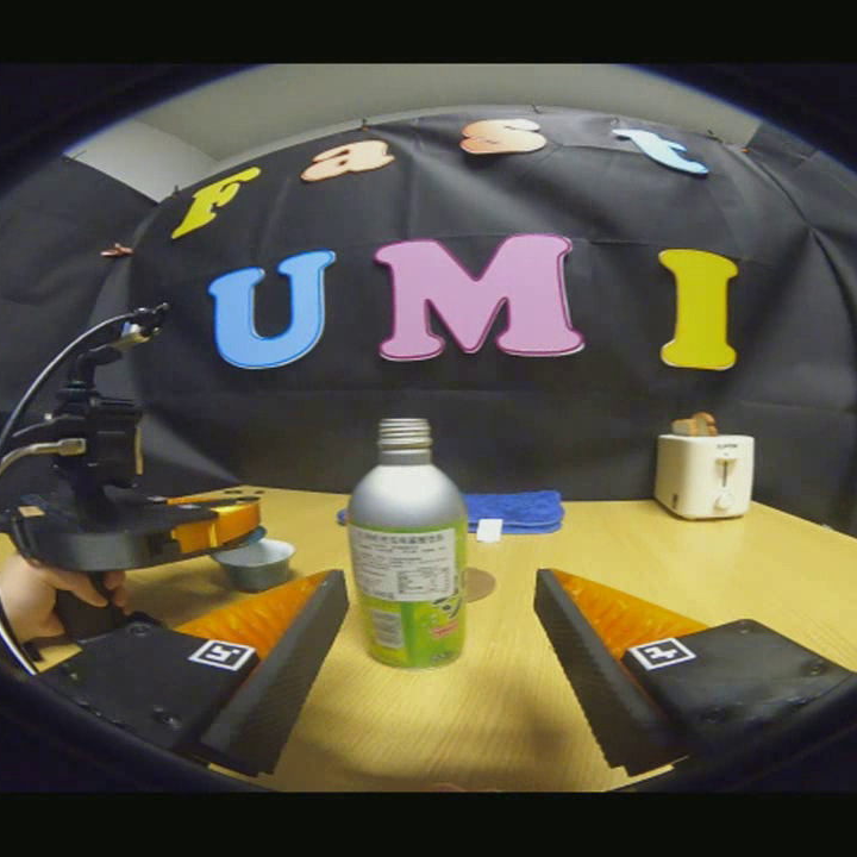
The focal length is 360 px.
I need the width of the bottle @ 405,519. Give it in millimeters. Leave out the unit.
64
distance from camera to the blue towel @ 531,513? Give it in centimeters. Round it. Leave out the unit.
55
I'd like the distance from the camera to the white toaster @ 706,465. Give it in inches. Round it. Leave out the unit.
17
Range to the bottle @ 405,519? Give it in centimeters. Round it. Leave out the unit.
18
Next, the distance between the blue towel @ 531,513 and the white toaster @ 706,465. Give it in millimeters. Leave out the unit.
304
